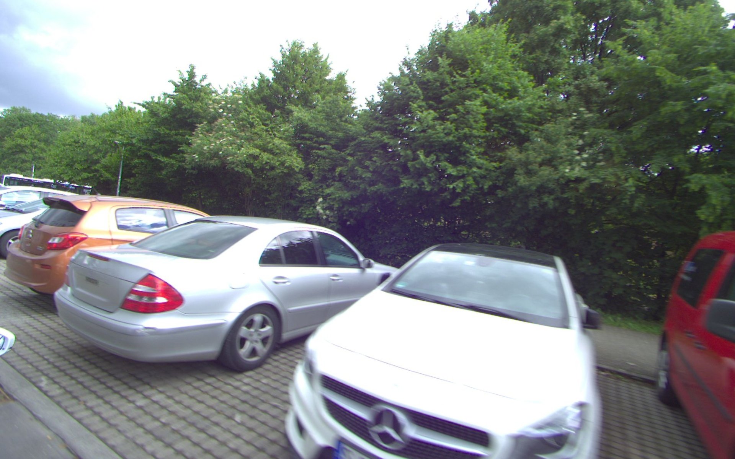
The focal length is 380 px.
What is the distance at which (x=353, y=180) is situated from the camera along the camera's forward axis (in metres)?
12.3

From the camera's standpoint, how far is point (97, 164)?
21513 mm

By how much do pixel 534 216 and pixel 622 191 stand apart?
7.01 ft

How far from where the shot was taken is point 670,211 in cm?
878

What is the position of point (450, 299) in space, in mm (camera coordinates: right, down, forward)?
(910, 640, 4214)

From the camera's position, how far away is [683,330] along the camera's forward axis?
3615mm

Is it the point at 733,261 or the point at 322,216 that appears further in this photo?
the point at 322,216

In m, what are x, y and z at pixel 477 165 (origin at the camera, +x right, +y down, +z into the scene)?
(2.84, -1.87, 9.84)

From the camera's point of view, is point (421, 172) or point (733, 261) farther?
point (421, 172)

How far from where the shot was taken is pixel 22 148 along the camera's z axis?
78222mm

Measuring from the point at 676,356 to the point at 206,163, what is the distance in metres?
14.1

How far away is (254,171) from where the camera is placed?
15.6 m

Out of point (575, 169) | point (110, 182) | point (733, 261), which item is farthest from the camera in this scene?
point (110, 182)

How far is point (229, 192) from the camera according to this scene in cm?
1718

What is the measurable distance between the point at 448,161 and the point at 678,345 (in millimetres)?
7318

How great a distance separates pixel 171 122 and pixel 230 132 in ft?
13.3

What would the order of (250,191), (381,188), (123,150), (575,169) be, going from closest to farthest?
(575,169) < (381,188) < (250,191) < (123,150)

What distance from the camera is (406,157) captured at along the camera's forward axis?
34.1 feet

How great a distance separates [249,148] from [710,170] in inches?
476

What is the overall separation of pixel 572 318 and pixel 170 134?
16.8 m

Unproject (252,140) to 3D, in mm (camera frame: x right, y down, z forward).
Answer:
(-4318, -3537, 14026)

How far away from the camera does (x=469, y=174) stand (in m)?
9.79
